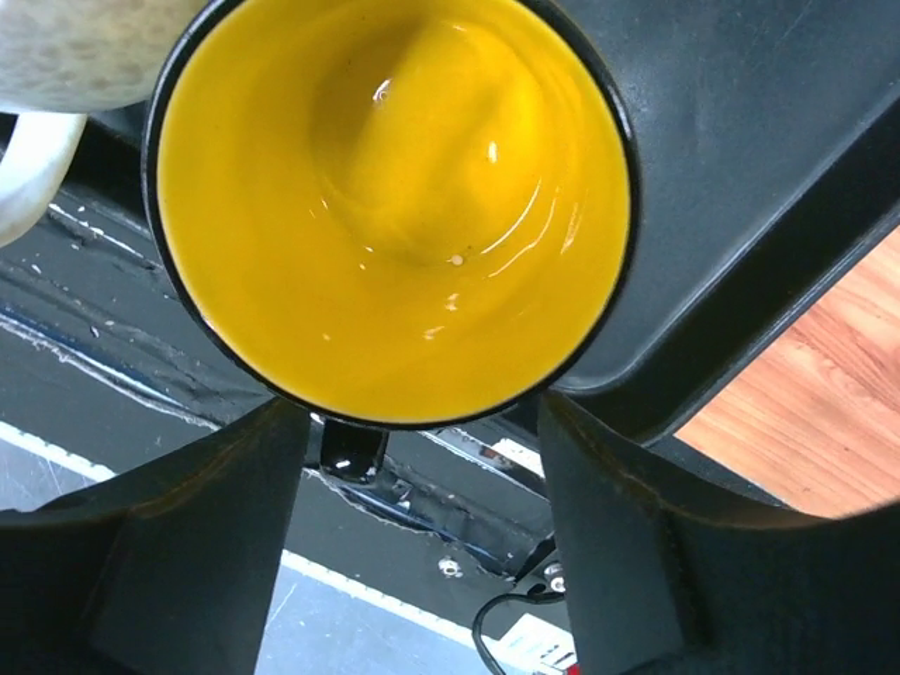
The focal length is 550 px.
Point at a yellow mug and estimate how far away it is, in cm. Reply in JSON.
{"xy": [391, 186], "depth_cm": 16.7}
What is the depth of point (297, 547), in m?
0.261
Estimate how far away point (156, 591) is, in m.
0.071
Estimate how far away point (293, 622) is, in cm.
28.9
